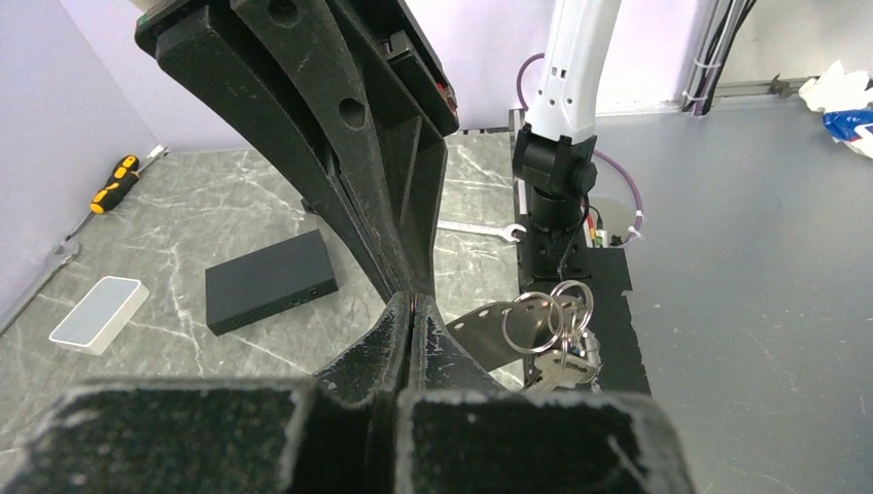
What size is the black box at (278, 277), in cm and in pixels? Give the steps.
True size ≈ 16.1 cm
Edge pixels: (206, 304), (329, 259)
Size in pixels = sqrt((329 - 206)^2 + (304 - 259)^2) = 131 px
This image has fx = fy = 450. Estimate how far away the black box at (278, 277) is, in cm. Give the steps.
Depth = focal length * true size / size in pixels = 450 * 16.1 / 131 = 55.3 cm
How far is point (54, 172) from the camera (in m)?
0.69
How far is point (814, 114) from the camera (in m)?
0.68
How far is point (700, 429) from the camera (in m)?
0.40
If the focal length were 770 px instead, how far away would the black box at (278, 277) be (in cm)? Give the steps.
Depth = focal length * true size / size in pixels = 770 * 16.1 / 131 = 94.6 cm
